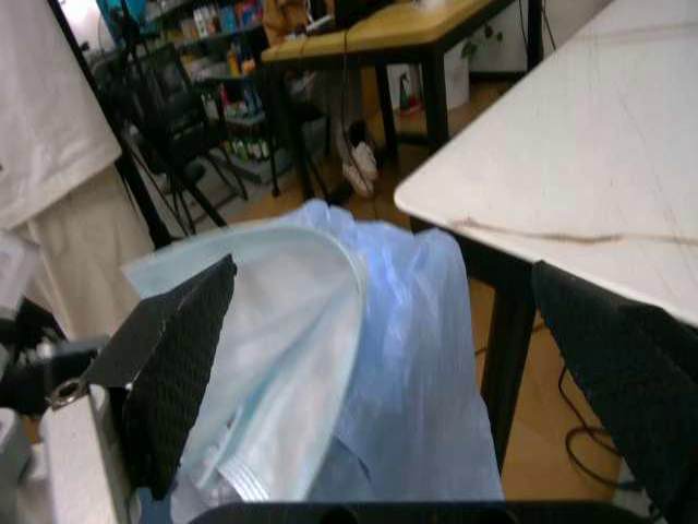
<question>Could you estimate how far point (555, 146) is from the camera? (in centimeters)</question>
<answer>Approx. 34.1 cm</answer>
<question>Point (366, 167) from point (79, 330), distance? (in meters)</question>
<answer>Approx. 1.383 m</answer>
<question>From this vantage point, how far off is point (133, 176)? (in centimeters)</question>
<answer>Approx. 87.2 cm</answer>
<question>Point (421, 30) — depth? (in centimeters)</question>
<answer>Approx. 100.9 cm</answer>
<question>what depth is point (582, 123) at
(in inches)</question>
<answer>Approx. 14.0 in</answer>
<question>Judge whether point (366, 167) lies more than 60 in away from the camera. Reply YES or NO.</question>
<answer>YES</answer>
